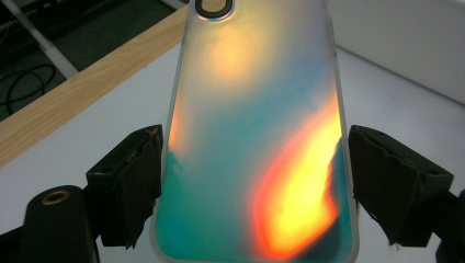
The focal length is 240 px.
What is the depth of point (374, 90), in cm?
27.0
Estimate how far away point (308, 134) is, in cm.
8.3
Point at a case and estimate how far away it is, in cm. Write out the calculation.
Location: (258, 137)
Endpoints: (169, 131), (344, 131)
Size in pixels = 344 − 169 = 175 px
Real size ≈ 6.4 cm
Distance from the camera = focal length × real size / size in pixels = 240 × 6.4 / 175 = 8.8 cm
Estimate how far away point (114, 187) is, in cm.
6.2
